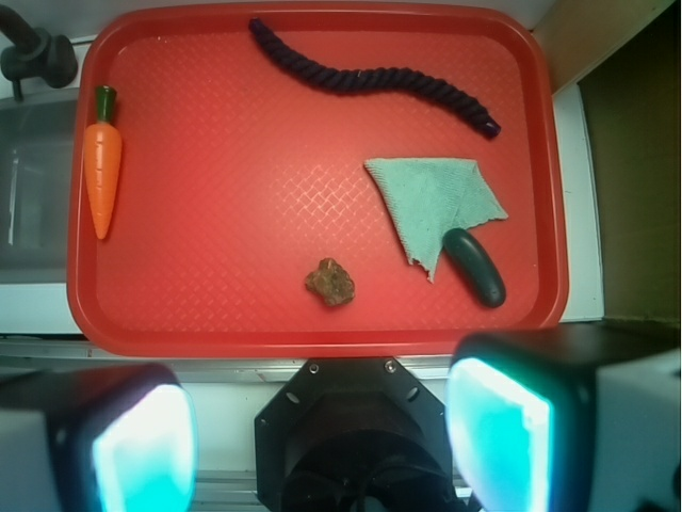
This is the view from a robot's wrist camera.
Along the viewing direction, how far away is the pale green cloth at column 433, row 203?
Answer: around 11.4 inches
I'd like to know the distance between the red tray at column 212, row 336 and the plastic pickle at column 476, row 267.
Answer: around 8.6 inches
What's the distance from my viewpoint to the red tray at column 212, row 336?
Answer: around 11.2 inches
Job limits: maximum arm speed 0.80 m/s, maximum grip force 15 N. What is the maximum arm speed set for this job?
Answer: The maximum arm speed is 0.80 m/s.
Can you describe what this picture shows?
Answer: A gripper is held over a red tray holding a toy carrot, a dark twisted rope, a green cloth, a dark green cucumber-like object and a small brown lump.
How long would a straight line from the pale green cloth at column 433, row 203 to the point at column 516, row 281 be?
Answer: around 3.8 inches
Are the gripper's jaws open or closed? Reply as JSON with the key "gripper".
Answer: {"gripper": "open"}
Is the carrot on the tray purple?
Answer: No, the carrot is orange.
